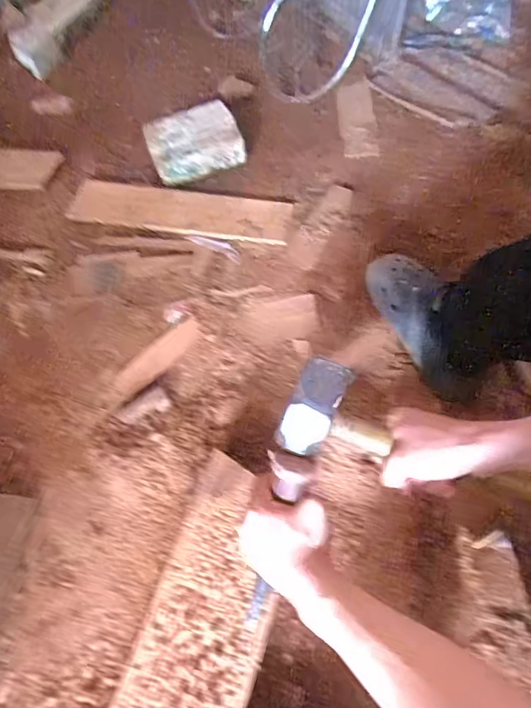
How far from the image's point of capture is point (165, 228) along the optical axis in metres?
0.868

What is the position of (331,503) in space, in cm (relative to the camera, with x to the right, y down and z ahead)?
(8.5, 19.1, 60.7)

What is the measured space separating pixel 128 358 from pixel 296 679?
0.482 metres

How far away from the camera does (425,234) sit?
0.870 metres

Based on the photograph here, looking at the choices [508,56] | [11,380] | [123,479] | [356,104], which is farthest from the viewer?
[508,56]

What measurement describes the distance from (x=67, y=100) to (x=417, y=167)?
84.3cm

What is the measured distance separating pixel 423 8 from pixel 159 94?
28.33 inches

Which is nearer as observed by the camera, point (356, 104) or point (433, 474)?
point (433, 474)

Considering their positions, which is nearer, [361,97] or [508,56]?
[361,97]

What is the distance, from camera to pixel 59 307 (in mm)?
798

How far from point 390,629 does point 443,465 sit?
133 mm

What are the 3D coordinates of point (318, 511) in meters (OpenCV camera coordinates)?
(0.046, 0.138, 0.415)

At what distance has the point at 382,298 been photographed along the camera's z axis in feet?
2.503

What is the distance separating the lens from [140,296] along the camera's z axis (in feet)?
2.613

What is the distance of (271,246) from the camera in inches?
32.81

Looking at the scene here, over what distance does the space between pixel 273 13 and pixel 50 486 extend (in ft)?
3.214

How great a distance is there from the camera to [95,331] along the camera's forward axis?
76.8 cm

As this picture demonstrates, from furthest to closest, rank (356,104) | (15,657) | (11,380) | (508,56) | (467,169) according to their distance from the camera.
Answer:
(508,56) > (356,104) > (467,169) > (11,380) > (15,657)

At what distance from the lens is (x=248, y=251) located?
82.9cm

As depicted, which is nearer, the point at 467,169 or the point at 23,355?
the point at 23,355

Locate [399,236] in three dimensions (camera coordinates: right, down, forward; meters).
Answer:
(0.244, -0.214, 0.862)

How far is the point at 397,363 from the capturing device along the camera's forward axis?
0.752m

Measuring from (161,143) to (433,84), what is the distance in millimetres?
636
